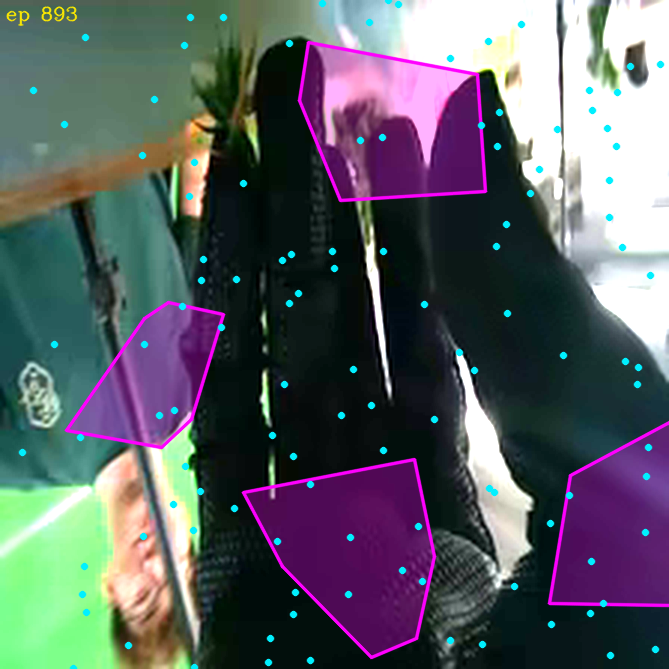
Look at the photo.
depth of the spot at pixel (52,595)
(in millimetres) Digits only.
1010
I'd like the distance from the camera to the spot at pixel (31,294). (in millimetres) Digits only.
535
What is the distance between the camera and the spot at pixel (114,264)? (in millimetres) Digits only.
361
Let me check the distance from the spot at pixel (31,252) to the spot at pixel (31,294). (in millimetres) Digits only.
37
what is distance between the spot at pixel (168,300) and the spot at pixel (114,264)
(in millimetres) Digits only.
352
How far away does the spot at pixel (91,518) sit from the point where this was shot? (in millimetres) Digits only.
1061
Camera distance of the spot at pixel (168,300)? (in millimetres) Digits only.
696
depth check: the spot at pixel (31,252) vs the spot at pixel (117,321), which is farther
spot at pixel (31,252)
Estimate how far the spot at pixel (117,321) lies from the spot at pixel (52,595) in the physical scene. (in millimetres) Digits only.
1009
